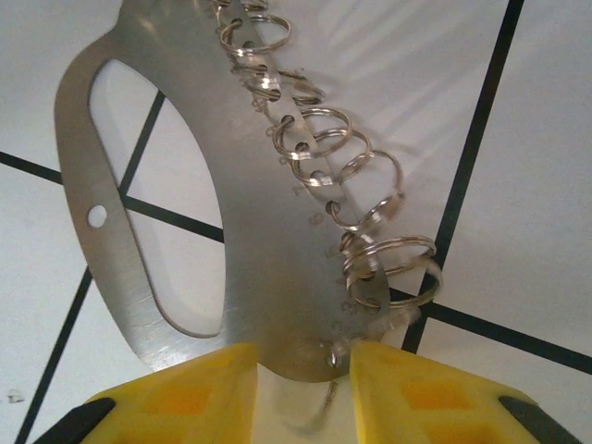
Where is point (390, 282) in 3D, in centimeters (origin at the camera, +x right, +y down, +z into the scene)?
(2.5, 1.5, 9.8)

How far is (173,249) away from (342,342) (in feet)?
0.190

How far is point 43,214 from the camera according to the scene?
0.126 m

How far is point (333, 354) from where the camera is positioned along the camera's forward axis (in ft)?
0.317

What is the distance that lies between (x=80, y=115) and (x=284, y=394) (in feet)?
0.385

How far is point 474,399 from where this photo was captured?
0.205 feet

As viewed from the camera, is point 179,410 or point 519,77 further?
point 519,77

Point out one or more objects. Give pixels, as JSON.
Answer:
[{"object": "keyring", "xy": [259, 258]}]

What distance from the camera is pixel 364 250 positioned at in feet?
0.328

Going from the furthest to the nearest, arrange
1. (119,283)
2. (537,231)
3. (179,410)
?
(119,283), (537,231), (179,410)

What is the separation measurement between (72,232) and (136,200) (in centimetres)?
2.6

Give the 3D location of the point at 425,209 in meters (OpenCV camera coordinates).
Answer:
(0.035, -0.004, 0.099)

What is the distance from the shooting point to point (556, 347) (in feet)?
0.287

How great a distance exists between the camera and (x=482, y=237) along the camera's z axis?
0.095m

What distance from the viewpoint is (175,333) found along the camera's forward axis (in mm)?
108

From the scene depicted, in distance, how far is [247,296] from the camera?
105 millimetres

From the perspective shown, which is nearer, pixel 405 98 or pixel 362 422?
pixel 362 422

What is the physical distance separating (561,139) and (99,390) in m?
0.150
